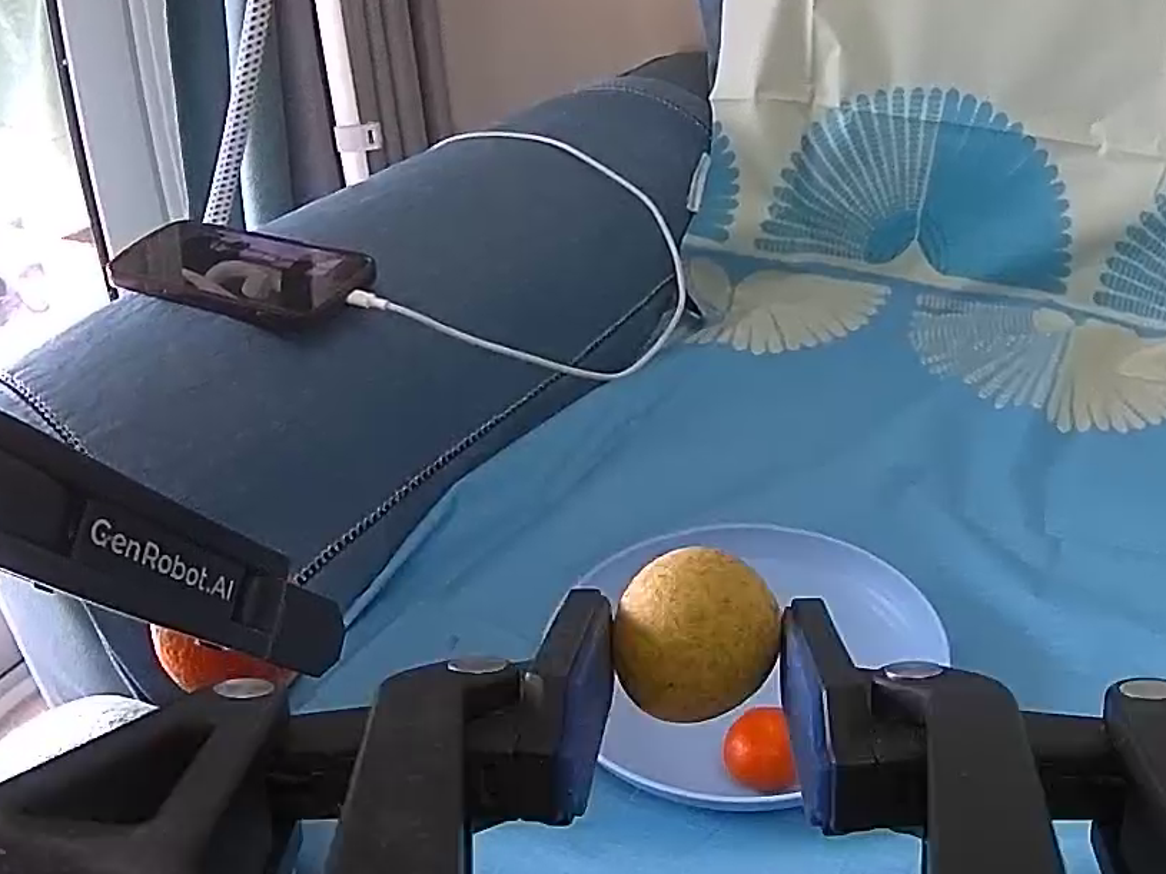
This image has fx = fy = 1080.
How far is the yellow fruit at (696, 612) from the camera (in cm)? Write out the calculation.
Physical span ≈ 2.2 cm
Endpoints: (696, 547), (696, 721)
Apparent span = 721 - 547 = 174 px
Depth = focal length * physical span / apparent span = 1080 * 2.2 / 174 = 13.7 cm
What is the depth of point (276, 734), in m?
0.087
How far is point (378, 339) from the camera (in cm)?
59.6
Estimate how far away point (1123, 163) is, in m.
0.783
